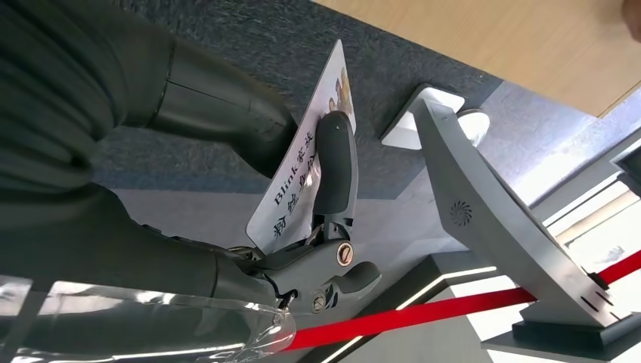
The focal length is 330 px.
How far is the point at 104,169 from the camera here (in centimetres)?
107.5

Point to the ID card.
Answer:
(306, 185)

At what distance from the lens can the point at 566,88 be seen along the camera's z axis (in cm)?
34.3

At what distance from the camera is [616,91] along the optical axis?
0.376 metres
